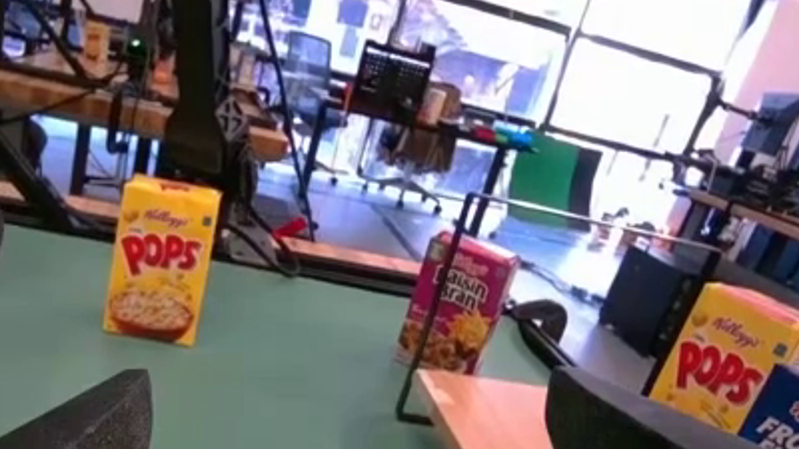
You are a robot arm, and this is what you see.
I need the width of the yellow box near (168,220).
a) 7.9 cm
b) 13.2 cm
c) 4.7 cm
a)
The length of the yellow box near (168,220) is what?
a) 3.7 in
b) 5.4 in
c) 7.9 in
b)
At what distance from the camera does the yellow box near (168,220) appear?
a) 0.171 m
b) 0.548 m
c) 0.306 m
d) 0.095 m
b)
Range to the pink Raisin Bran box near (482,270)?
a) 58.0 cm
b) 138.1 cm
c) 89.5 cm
a)
